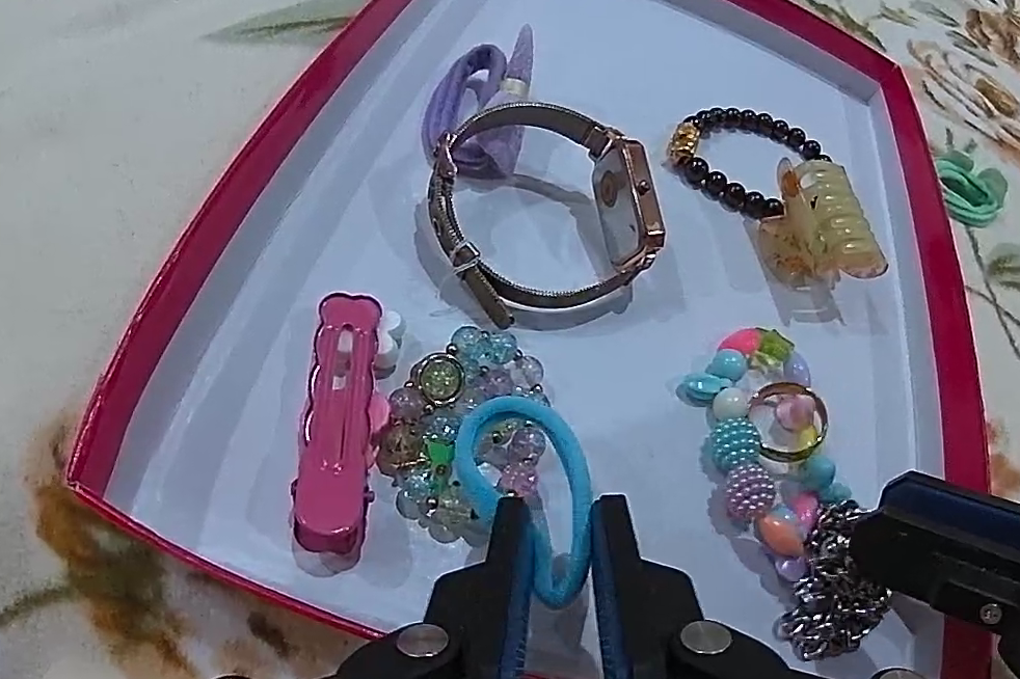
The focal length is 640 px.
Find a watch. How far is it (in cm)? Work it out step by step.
Location: (631, 216)
Edge pixels: (434, 234), (649, 174)
Size in the image = sqrt((649 - 434)^2 + (234 - 174)^2) = 223 px
Physical size: about 5.8 cm
Distance from the camera = focal length * physical size / size in the image = 640 * 5.8 / 223 = 16.6 cm
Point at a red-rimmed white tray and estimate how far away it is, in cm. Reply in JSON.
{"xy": [186, 451], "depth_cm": 12.3}
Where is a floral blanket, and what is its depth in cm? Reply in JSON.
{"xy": [36, 202], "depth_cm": 15.6}
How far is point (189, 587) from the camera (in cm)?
12.2
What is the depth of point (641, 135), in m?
0.213
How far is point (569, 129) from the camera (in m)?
0.174
